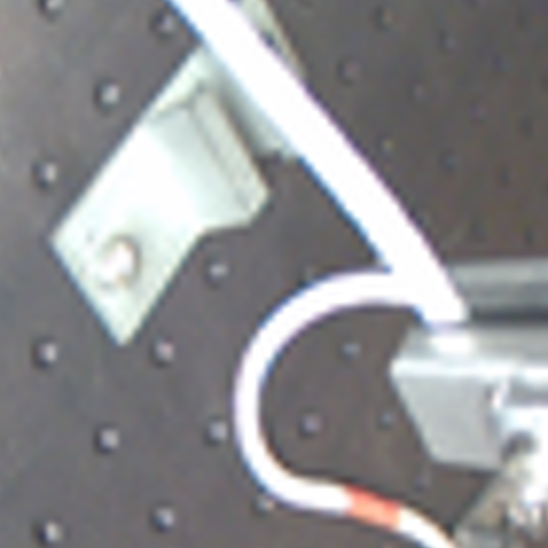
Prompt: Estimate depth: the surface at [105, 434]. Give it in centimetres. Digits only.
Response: 22.5

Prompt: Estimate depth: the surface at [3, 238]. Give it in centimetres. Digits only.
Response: 20.6

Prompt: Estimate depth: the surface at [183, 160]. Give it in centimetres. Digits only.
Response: 22.3

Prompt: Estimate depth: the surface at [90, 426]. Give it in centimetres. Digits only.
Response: 21.9

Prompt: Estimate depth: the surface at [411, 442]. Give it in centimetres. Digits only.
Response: 29.3

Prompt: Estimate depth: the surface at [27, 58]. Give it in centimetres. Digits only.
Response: 21.2

